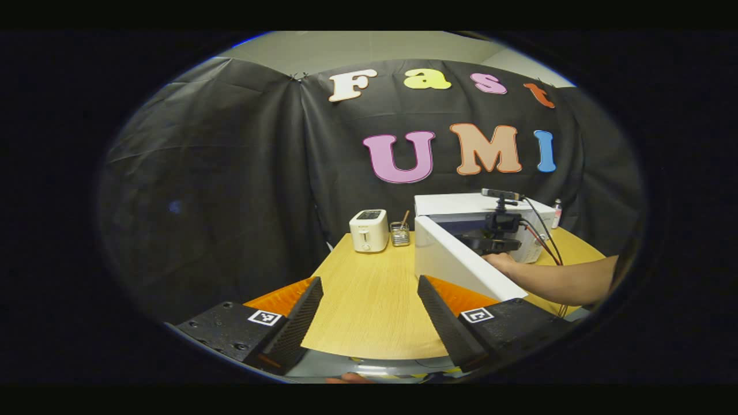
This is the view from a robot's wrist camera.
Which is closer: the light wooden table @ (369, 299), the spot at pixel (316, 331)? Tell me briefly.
The nearer one is the spot at pixel (316, 331).
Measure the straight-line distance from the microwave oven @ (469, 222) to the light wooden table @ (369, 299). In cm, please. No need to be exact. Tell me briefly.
Roughly 37 centimeters in a straight line.
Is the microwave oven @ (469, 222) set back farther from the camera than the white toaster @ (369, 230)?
Nope
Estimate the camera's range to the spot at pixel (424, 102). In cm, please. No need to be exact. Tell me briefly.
That's 69 centimeters.
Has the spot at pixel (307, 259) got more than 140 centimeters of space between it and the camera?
Nope
